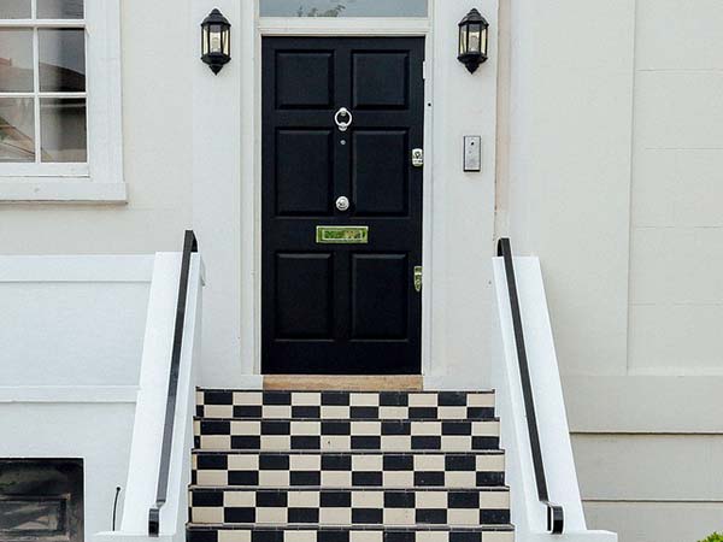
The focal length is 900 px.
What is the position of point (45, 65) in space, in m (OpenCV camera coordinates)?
(-1.85, -1.20, 5.29)

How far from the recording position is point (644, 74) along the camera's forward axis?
4664mm

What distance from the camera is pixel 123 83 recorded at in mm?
5176

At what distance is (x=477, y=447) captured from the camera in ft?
15.0

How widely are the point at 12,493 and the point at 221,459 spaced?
3.44ft

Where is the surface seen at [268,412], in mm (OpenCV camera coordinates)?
(-492, 747, 4766)

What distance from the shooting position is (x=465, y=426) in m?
4.60

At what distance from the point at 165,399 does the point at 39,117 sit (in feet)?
7.08

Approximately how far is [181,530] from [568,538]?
1649mm

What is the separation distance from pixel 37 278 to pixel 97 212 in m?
0.77

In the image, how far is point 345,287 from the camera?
17.9 ft

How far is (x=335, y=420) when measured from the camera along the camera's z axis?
15.2 ft

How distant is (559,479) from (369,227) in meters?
2.06

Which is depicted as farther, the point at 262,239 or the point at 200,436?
the point at 262,239

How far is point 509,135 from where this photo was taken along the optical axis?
17.0ft

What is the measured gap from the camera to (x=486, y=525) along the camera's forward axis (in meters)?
4.22

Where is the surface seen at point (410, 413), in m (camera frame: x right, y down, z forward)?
(0.26, 0.75, 4.77)

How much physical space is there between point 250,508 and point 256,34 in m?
2.70

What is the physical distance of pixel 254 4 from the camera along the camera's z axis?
5.24 meters

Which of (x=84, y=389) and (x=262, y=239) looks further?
(x=262, y=239)
